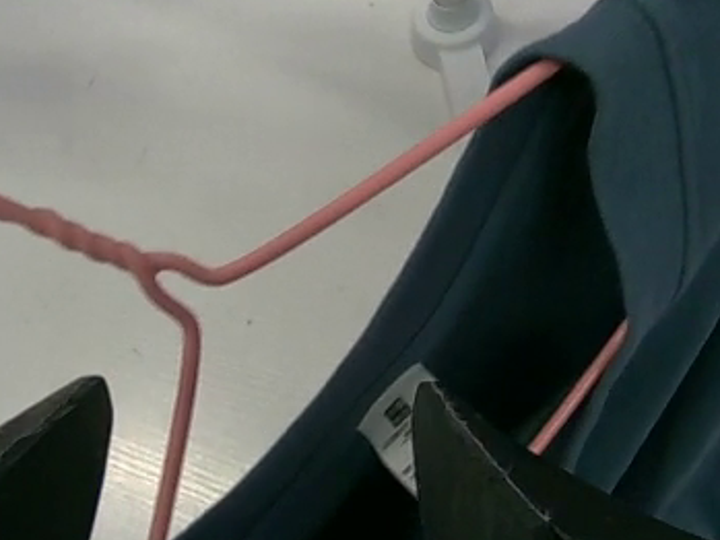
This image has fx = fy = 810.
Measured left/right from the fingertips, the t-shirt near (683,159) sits 9.9cm to the right.
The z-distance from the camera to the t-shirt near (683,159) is 19.0cm.
